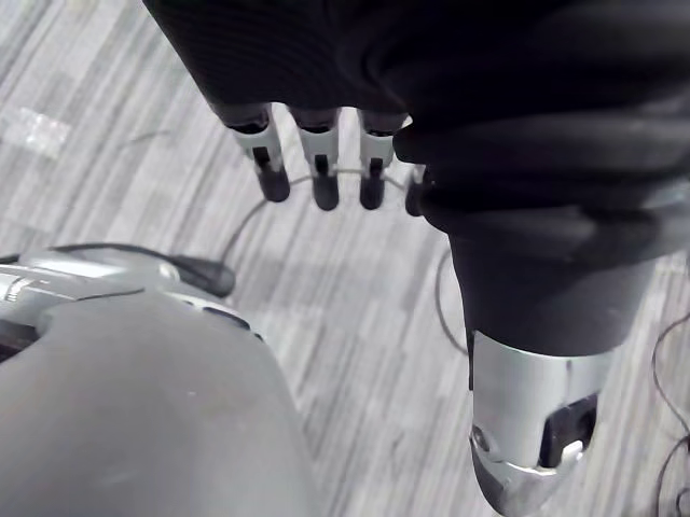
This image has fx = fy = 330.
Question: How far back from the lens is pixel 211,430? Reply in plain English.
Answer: Looks like 7.6 inches.

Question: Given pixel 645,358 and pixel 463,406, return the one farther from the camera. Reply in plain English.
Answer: I'd go with pixel 645,358.

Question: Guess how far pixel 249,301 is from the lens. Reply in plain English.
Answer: Somewhere near 23.9 inches.

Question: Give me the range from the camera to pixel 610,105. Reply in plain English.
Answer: Roughly 2.5 inches.

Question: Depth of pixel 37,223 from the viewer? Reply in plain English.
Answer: Estimated at 19.9 inches.

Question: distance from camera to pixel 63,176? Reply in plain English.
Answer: The depth is 20.2 inches.

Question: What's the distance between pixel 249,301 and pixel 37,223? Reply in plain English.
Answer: 13.6 inches

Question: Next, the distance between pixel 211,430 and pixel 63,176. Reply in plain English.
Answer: About 21.9 inches, straight-line.

